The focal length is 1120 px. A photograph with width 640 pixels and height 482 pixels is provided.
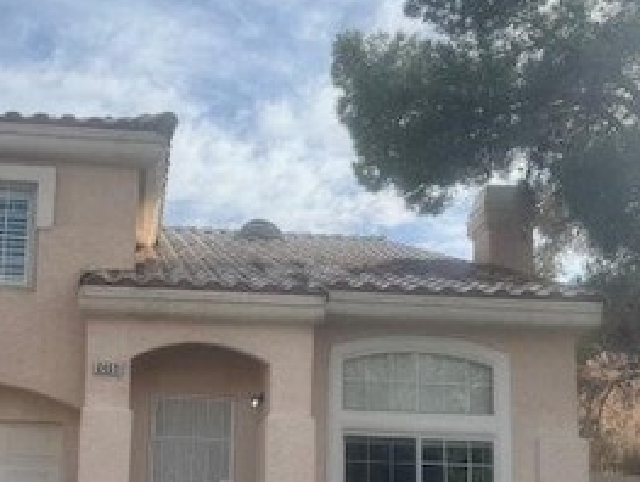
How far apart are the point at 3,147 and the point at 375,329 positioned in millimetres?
5086

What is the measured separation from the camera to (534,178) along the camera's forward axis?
631 inches

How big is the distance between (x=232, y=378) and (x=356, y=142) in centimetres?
390

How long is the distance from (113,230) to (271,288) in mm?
2191

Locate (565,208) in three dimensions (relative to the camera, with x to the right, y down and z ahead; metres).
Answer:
(3.30, -0.42, 15.74)

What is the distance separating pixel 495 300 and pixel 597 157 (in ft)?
9.05

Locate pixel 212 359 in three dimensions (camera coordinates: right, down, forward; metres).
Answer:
(-1.32, 1.46, 13.69)

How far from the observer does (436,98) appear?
14904 mm

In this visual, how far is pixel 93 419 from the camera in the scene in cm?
1224

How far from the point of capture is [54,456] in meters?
13.3

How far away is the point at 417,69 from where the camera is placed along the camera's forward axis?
596 inches

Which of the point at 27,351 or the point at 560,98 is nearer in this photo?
the point at 27,351

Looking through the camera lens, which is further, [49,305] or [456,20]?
[456,20]

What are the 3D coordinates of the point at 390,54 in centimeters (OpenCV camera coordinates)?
(93, -251, 1566)

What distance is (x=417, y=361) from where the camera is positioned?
14.1 metres

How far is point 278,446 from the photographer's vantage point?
12505 mm

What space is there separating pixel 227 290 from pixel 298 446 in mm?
1943

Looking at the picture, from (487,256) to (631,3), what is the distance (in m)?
4.25

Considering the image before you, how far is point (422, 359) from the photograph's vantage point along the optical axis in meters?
14.1

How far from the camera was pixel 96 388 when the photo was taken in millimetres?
12416

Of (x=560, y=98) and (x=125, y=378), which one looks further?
(x=560, y=98)
